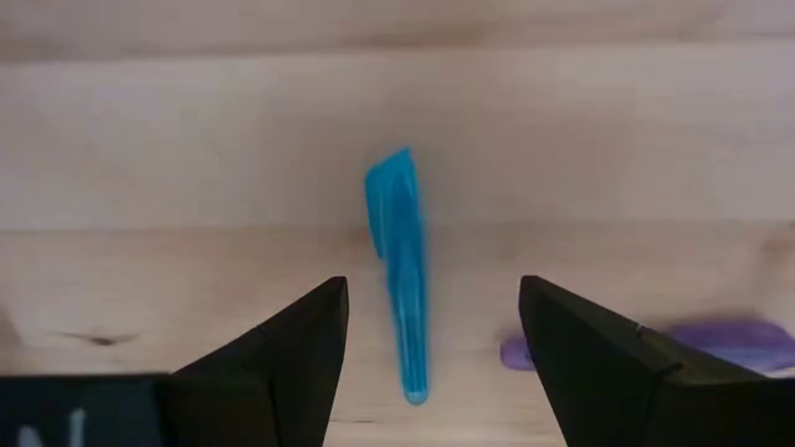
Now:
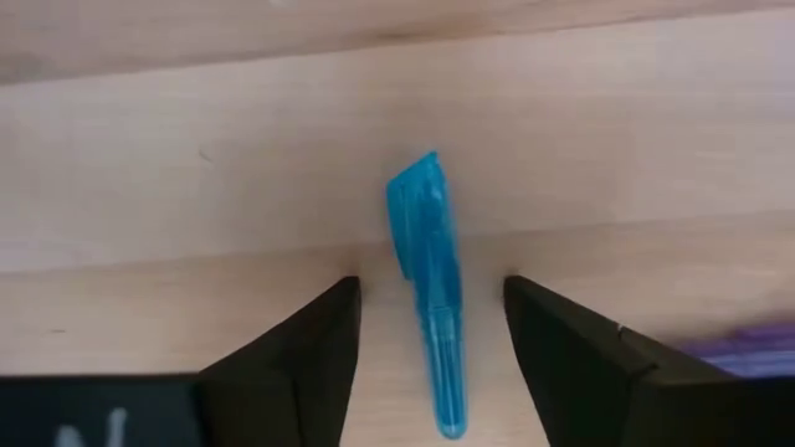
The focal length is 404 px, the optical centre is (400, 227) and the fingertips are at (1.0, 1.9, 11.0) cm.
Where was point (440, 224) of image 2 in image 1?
[410, 212]
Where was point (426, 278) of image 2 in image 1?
[397, 259]
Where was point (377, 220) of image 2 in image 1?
[359, 204]
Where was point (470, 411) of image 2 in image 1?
[432, 380]
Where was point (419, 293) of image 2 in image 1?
[390, 271]
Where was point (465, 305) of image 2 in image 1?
[430, 284]
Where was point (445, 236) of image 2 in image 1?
[414, 223]
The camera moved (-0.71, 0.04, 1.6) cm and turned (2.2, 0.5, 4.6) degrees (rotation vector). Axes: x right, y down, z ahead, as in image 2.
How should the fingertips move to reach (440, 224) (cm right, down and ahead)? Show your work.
Same point in image 1: (410, 212)
Lens distortion: small
Corrected for the turn = (410, 212) rotated by (-2.2, -0.5, -4.6) degrees = (406, 227)
Shift in x = 406 − 440 = -34 px
Pixels from centre = 406 − 400 = 6 px
Depth = (focal length × move right − pixels from centre × move ahead) ÷ shift = (404 × (-0.71) − 6 × 1.6) ÷ (-34) = (-286.84 − 9.6) ÷ (-34) = -296.44 ÷ (-34) = 8.7 cm
Right of the camera = (x − centre x) × depth ÷ focal length = (440 − 400) × 8.7 ÷ 404 = 0.9 cm
Down from the camera = (y − centre y) × depth ÷ focal length = (224 − 227) × 8.7 ÷ 404 = -0.1 cm
Offset = (right, down, depth) − fingertips = (0.9, -0.1, 8.7) − (1.0, 1.9, 11.0) = (-0.1, -2.0, -2.3) cm
Between the fingers? no
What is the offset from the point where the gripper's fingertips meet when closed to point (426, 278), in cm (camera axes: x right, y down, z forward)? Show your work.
Same point in image 1: (397, 259)
Lens distortion: small
Corrected for the turn = (397, 259) rotated by (-2.2, -0.5, -4.6) degrees = (397, 275)
Shift in x = 397 − 426 = -29 px
Pixels from centre = 397 − 400 = -3 px
Depth = (focal length × move right − pixels from centre × move ahead) ÷ shift = (404 × (-0.71) − (-3) × 1.6) ÷ (-29) = (-286.84 − (-4.8)) ÷ (-29) = -282.04 ÷ (-29) = 9.7 cm
Right of the camera = (x − centre x) × depth ÷ focal length = (426 − 400) × 9.7 ÷ 404 = 0.6 cm
Down from the camera = (y − centre y) × depth ÷ focal length = (278 − 227) × 9.7 ÷ 404 = 1.2 cm
Offset = (right, down, depth) − fingertips = (0.6, 1.2, 9.7) − (1.0, 1.9, 11.0) = (-0.4, -0.7, -1.3) cm
Between the fingers? maybe
